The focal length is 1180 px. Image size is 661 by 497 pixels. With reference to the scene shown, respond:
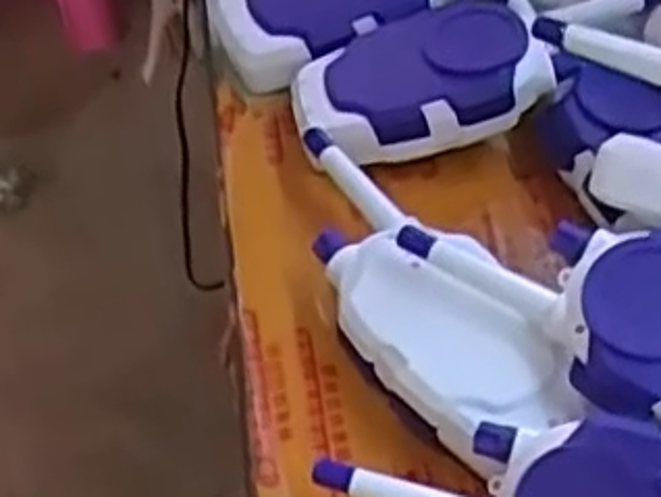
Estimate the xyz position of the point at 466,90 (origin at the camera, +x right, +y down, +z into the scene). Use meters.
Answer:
(0.057, -0.065, 0.494)

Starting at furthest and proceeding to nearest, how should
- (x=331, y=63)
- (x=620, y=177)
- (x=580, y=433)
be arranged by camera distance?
(x=331, y=63) → (x=620, y=177) → (x=580, y=433)

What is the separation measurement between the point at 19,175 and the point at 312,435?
1.140 m

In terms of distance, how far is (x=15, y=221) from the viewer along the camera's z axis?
57.83 inches

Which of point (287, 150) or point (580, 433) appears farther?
point (287, 150)

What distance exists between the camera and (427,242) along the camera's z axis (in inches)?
16.67

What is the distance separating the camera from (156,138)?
149.8 centimetres

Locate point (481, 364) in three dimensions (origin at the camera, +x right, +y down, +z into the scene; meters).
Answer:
(0.053, 0.041, 0.412)

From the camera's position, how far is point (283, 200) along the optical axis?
50.1cm

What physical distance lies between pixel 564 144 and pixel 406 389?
160 millimetres

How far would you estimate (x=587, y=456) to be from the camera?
0.366m

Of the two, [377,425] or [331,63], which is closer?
[377,425]

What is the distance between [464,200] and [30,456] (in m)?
0.791

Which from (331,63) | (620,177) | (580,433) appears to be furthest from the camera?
(331,63)

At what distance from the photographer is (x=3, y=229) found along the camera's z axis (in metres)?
1.457

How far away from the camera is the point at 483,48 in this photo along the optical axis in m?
0.503

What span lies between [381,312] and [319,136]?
0.099 m

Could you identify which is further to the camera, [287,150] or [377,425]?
[287,150]

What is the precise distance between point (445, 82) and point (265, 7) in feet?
0.350

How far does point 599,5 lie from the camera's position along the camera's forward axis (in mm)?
521

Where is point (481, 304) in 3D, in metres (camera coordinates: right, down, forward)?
(0.055, 0.020, 0.425)

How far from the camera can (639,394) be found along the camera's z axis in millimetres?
385

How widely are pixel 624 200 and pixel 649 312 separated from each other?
48mm
